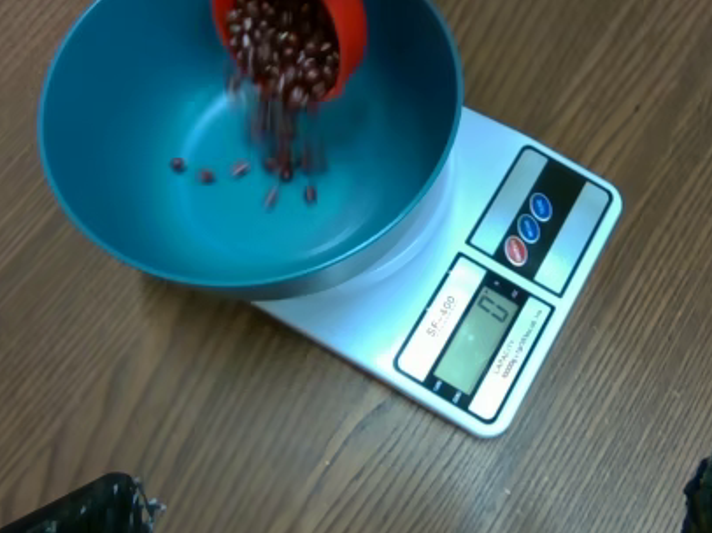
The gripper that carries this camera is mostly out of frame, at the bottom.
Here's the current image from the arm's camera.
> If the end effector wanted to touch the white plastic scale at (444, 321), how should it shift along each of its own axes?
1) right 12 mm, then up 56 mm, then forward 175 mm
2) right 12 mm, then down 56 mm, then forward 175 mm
2
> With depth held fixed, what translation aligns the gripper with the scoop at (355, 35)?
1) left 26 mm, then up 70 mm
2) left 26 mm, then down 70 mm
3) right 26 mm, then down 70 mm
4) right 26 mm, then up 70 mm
1
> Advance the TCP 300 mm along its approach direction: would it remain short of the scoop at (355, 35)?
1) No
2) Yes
1
